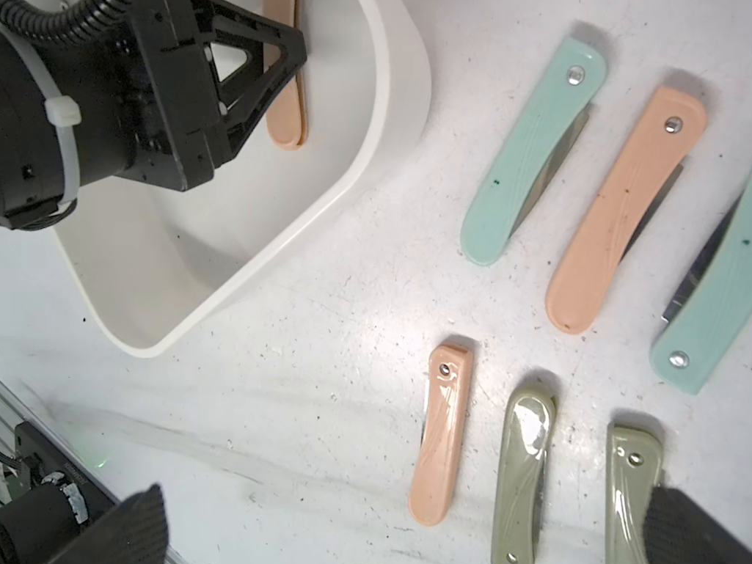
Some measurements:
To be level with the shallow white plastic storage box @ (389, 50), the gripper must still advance 4.8 inches.
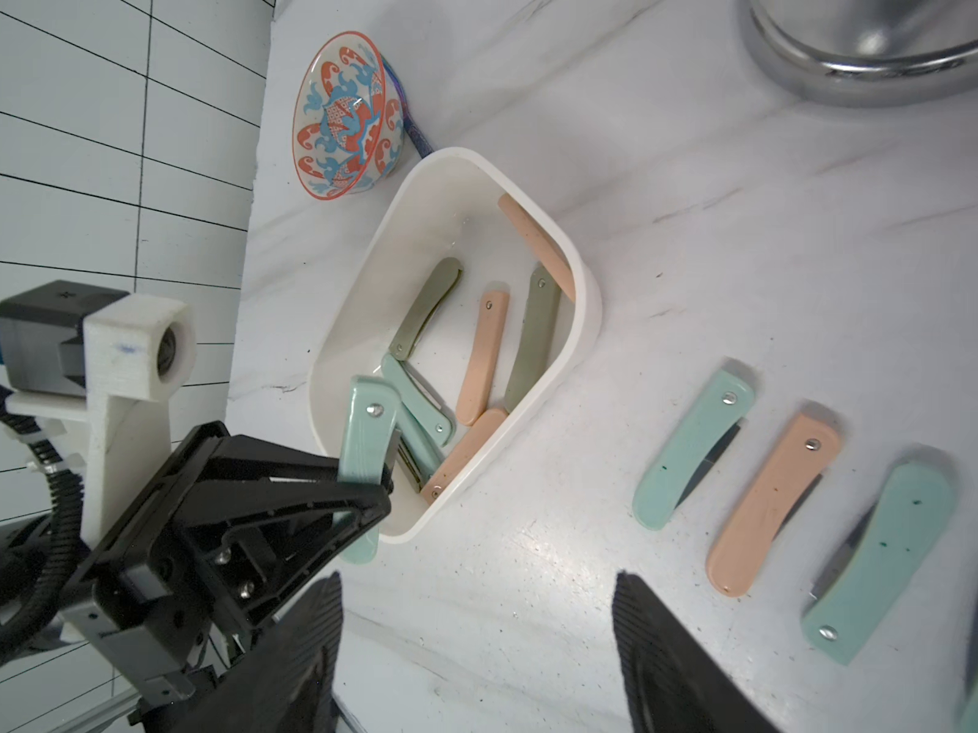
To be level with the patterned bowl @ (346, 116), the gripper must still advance 14.8 inches.
